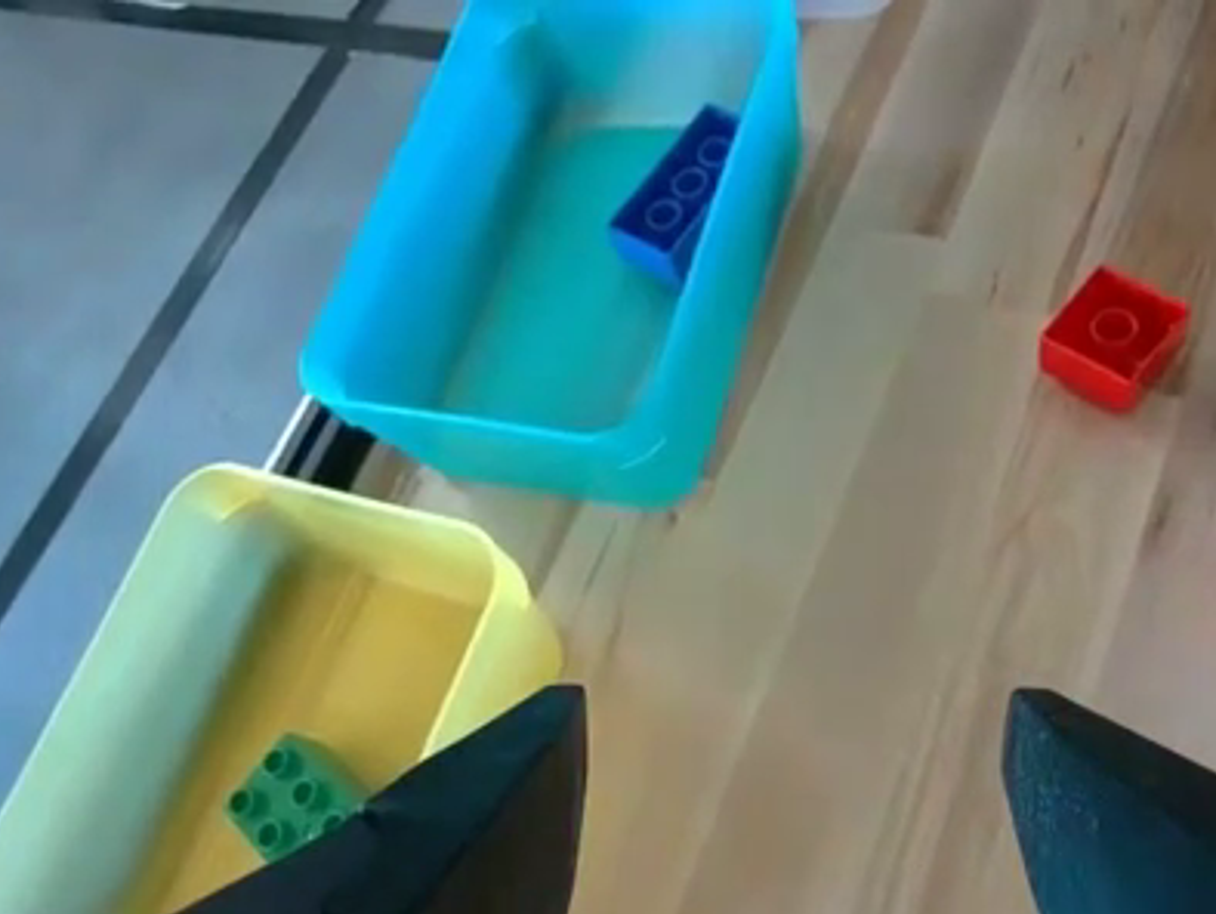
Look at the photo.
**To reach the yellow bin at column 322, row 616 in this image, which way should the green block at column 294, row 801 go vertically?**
up

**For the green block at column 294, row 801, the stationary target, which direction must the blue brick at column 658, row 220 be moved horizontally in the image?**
left

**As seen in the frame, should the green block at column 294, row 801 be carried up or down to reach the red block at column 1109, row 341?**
up

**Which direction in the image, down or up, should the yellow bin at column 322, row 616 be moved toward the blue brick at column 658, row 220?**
up

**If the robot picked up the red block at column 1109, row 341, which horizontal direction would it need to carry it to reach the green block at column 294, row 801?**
left

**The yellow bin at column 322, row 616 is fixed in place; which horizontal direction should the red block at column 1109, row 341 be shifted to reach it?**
left

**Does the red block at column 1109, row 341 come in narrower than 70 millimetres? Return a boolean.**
True

